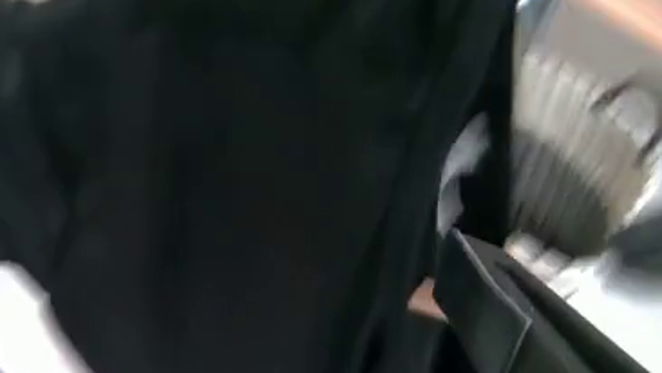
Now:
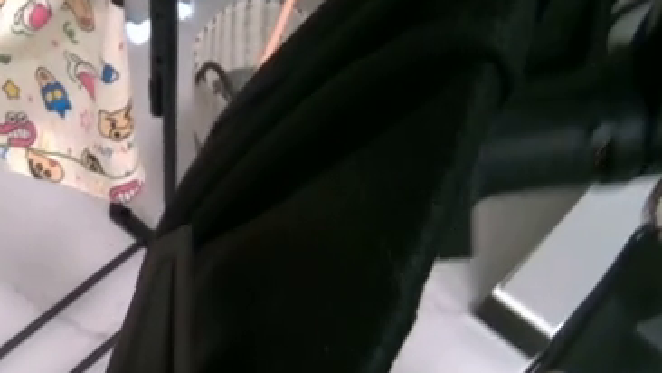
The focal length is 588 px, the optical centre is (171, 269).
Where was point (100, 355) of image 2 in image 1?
out of view
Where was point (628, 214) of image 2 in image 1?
out of view
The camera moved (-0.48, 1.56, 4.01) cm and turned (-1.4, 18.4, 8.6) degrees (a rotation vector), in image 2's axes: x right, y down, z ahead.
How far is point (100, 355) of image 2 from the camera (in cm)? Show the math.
In image 1: out of view, so can't triangulate
Depth by eye ≈ 118.0 cm
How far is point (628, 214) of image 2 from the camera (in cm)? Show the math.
In image 1: out of view, so can't triangulate
Depth by eye ≈ 97.4 cm
